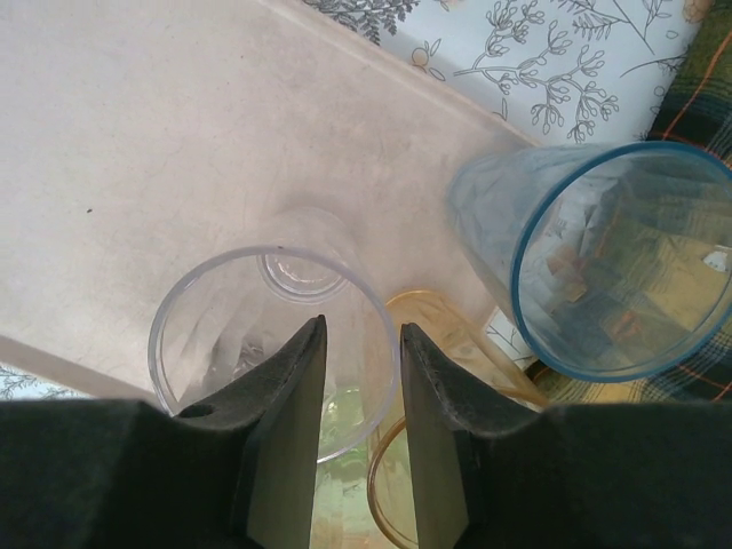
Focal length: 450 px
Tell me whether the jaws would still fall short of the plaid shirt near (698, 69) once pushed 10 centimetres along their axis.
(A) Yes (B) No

A

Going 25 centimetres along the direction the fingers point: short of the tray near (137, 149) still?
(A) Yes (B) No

B

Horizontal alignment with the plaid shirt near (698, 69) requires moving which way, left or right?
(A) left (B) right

B

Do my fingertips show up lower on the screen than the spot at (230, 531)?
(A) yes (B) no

B

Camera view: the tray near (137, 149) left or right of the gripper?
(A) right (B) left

B

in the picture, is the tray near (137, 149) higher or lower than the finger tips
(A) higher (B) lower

A

